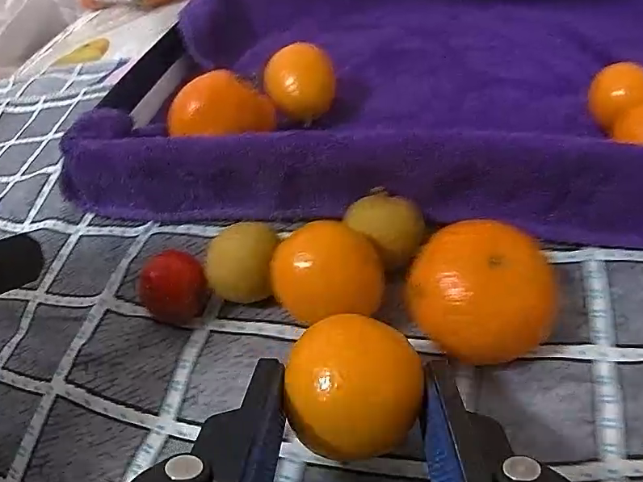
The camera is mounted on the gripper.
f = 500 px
Prompt: A helper must lay a rope straight from the camera to one object. Which requires the longest rope, the small orange near (354, 401) or the red fruit near (172, 286)?
Response: the red fruit

Prompt: Is the claim 'the small orange near (354, 401) is nearer the camera than the red fruit near (172, 286)' false?
Response: no

Prompt: Suppose the robot is aiming for the red fruit near (172, 286) but is positioned above the small orange near (354, 401) by mistake. To fix this, should it move left or right?
Response: left

Prompt: If the small orange near (354, 401) is tapped gently on its left side as the camera sees it, so it shifts a bit, are the red fruit near (172, 286) and the small orange near (354, 401) further apart or closer together afterwards?
Response: further apart

